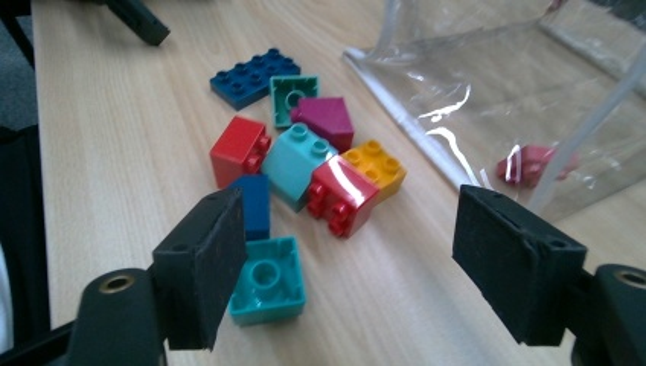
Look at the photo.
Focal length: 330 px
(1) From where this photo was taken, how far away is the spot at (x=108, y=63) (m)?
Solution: 0.252 m.
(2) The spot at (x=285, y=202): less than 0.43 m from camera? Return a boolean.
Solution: True
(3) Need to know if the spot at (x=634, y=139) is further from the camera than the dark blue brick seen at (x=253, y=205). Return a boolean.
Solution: True
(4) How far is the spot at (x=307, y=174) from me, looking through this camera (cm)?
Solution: 17.9 cm.
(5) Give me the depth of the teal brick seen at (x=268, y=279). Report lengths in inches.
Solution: 6.0 in.
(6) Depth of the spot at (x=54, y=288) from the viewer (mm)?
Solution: 153 mm.
